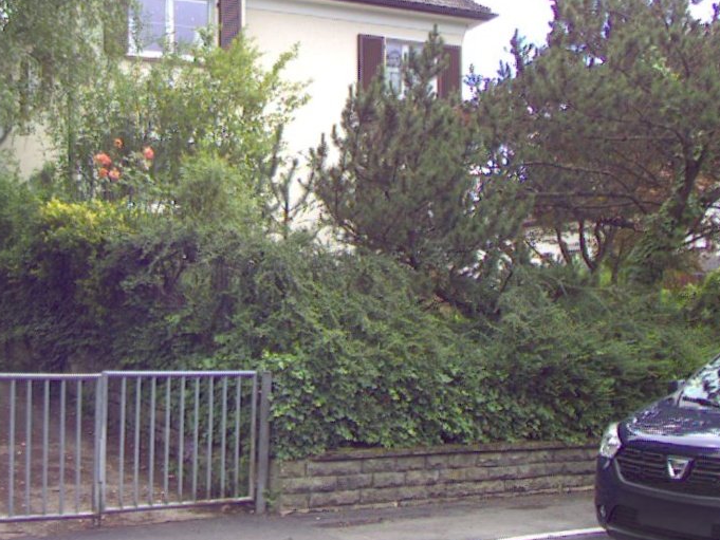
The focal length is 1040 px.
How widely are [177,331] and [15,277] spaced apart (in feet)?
22.2

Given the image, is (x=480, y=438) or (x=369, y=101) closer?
(x=480, y=438)

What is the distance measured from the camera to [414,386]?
9.11 metres

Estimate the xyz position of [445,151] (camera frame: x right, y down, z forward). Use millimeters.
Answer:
(728, -1026, 9949)

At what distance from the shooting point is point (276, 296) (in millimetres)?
8803

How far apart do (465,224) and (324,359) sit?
2.46 meters

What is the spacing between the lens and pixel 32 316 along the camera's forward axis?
45.5ft

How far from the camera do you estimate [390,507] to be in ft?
28.4

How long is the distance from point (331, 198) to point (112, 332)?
2791mm

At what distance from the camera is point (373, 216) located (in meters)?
10.0

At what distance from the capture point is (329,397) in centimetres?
849

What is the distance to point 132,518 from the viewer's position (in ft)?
24.5

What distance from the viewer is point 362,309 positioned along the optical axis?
31.7 feet

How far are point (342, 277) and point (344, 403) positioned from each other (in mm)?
1713

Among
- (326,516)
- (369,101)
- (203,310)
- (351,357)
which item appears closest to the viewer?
(326,516)

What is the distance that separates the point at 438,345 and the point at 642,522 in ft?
8.45

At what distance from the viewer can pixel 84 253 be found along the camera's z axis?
11.4m

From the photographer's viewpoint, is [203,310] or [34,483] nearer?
[34,483]

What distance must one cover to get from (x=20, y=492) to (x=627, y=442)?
417cm

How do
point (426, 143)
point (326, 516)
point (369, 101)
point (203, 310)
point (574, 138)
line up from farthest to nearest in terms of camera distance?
point (574, 138), point (426, 143), point (369, 101), point (203, 310), point (326, 516)

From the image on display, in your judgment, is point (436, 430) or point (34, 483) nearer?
point (34, 483)

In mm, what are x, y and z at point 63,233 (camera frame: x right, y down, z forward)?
(-3464, -435, 11922)

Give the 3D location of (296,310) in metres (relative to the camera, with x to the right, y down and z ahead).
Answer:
(-0.53, 0.32, 8.66)
